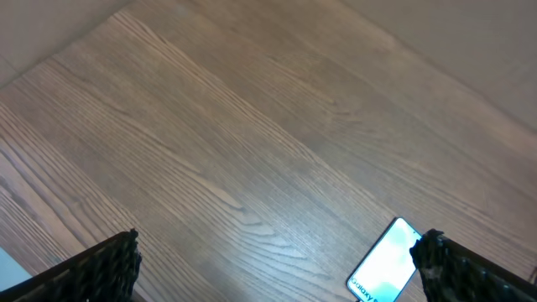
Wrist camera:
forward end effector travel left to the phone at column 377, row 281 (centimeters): 24
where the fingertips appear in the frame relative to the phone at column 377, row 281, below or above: above
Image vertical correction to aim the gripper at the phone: down
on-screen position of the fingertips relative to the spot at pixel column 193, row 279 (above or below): above
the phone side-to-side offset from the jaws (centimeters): 18 right
